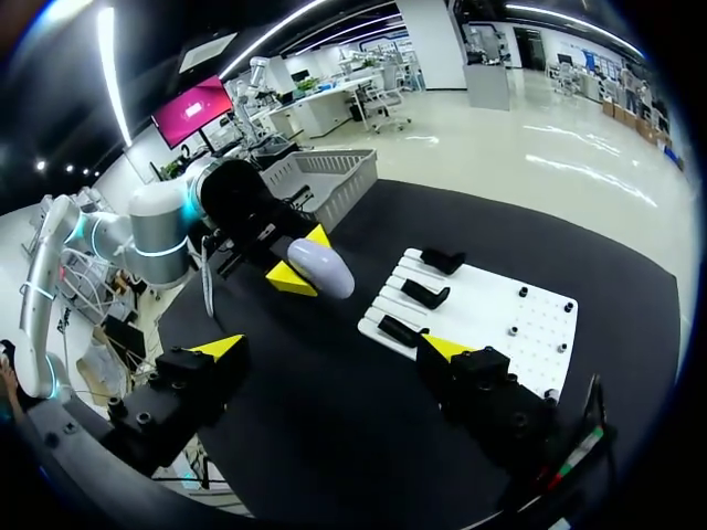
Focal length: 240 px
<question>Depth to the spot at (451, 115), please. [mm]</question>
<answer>~2608 millimetres</answer>
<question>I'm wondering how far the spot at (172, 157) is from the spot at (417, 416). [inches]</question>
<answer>~235.1 inches</answer>
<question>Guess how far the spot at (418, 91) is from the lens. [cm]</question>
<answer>~405.6 centimetres</answer>
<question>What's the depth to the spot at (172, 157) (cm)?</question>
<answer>~396.8 centimetres</answer>
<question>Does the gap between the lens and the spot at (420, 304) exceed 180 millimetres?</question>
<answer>yes</answer>
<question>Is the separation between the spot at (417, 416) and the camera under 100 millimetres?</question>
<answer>no</answer>
